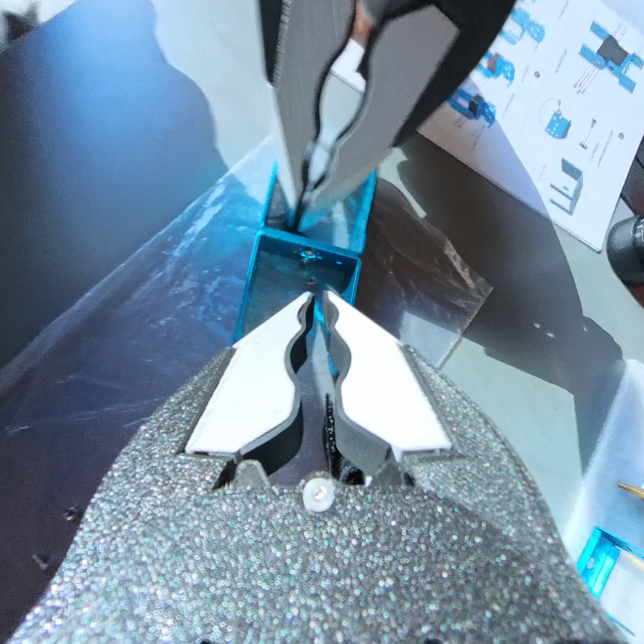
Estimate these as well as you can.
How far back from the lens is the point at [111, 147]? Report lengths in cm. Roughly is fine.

about 15 cm

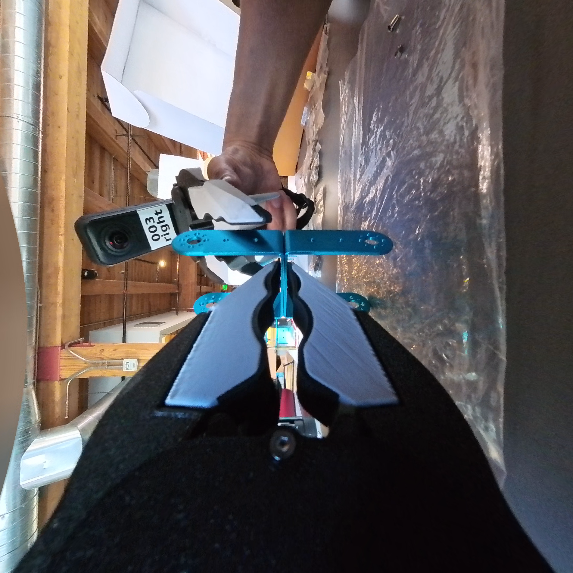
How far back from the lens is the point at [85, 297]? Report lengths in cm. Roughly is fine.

about 368 cm

